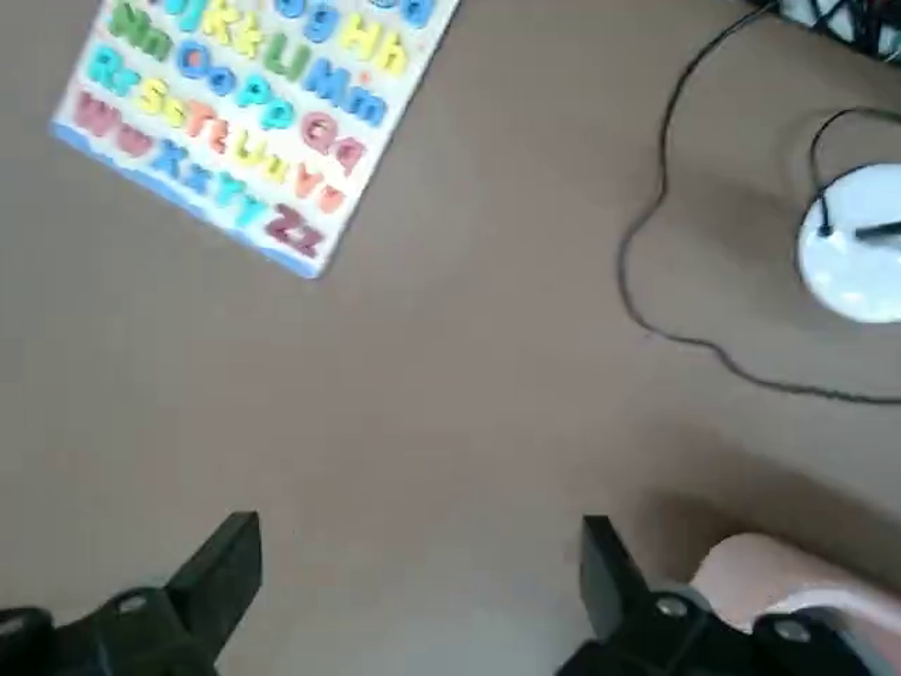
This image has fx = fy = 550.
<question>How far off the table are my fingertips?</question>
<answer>Approx. 0.379 metres</answer>
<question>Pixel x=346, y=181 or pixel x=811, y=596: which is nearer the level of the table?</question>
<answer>Pixel x=346, y=181</answer>
